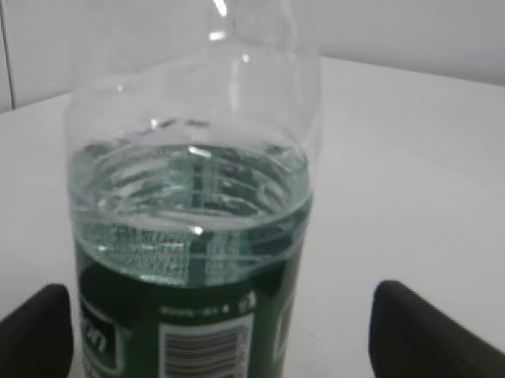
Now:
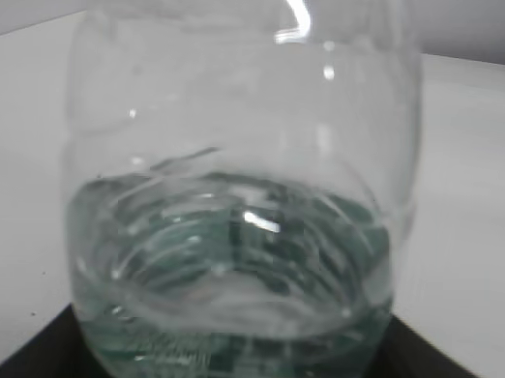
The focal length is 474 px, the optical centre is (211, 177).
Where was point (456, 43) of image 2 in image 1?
out of view
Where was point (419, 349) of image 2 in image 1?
on the gripper
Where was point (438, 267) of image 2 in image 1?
out of view
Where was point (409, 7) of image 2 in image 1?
out of view
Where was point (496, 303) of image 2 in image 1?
out of view
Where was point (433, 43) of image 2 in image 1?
out of view
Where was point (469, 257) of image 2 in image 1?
out of view
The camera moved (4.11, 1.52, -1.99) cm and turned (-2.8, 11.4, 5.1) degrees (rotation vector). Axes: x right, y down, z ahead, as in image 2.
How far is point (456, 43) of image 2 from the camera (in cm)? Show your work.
Match in image 1: out of view, so can't triangulate
Depth ≈ 58.5 cm
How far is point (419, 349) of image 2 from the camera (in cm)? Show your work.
Match in image 1: it moves with the camera, so can't triangulate
Depth ≈ 8.6 cm
